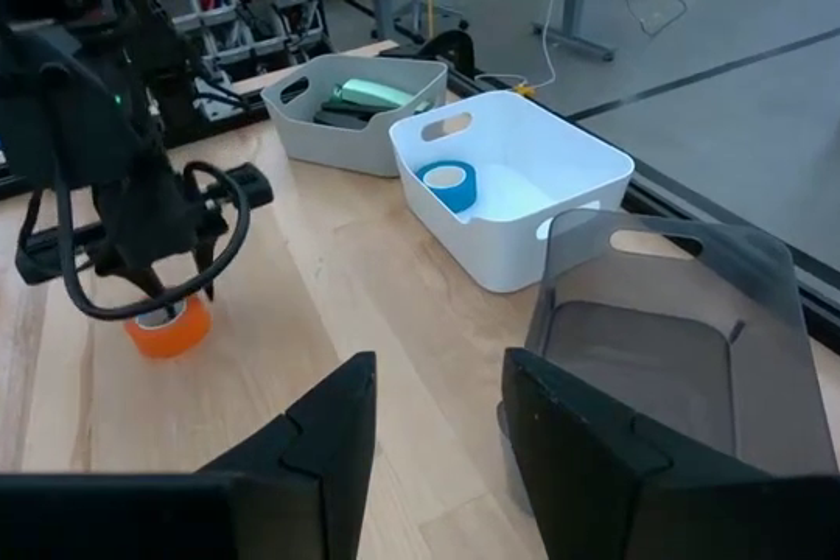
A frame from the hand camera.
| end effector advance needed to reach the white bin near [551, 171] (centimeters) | 39.7 |
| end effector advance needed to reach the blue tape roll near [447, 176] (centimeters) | 40.8 |
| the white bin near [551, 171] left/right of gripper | right |
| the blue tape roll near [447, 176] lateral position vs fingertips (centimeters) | 4.7 right |
